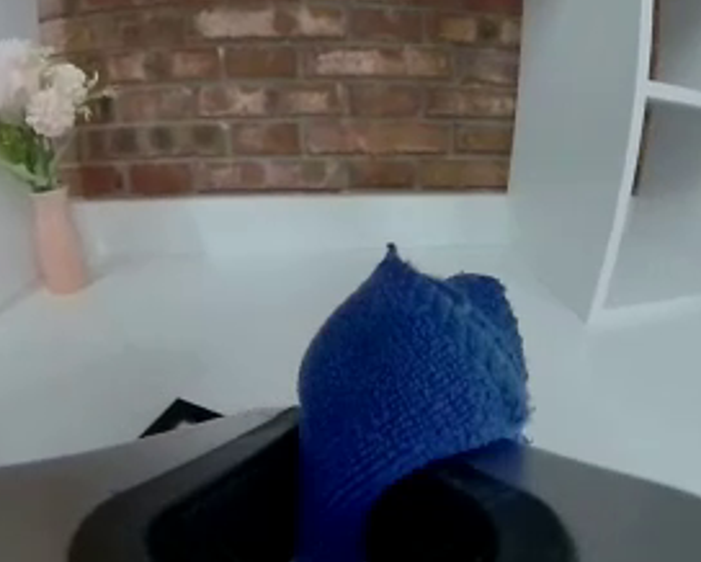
> closer to camera: the blue cloth at [400, 372] or the surface at [619, 125]?
The blue cloth at [400, 372], it seems.
> Report the depth value at the surface at [661, 32]. A rough figure will do.
Roughly 18 in.
> What's the distance between the surface at [14, 161] and the blue cloth at [400, 372]? A rough figure will do.
That's roughly 17 in.
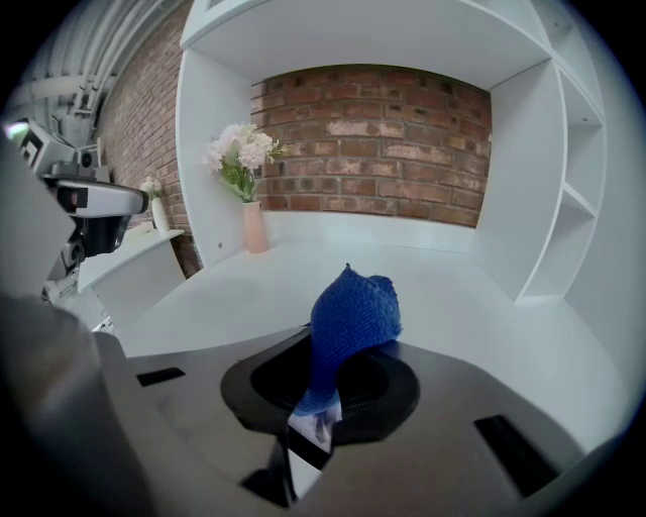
> closer to camera: the blue cloth at [353, 314] or the brick wall at [373, 151]?
The blue cloth, it seems.
> Report the depth value at the surface at [290, 324]. A rough figure will do.
Roughly 8 in.
> What's the distance between the brick wall at [373, 151] and the surface at [261, 356]? A rough figure will do.
That's roughly 20 in.
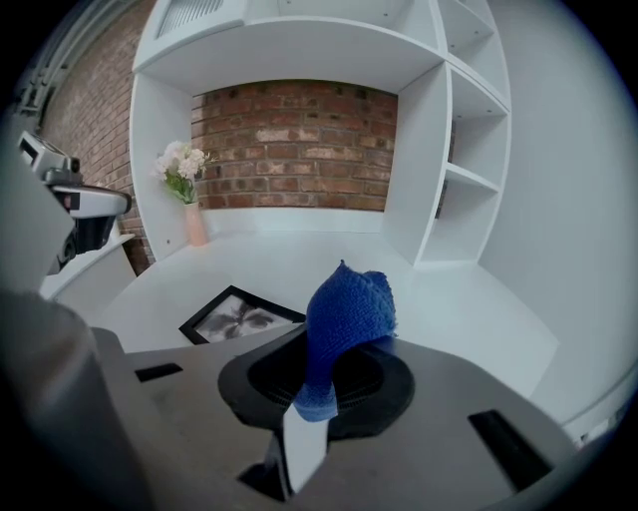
> closer to camera: the brick wall at [293, 145] or the surface at [315, 253]?
The surface at [315, 253], it seems.
> Report the depth value at the surface at [390, 132]. A rough figure will do.
Roughly 18 in.
> What's the distance between the brick wall at [293, 145] and the bunched blue cloth at [350, 312]? A rough figure will do.
That's roughly 23 in.
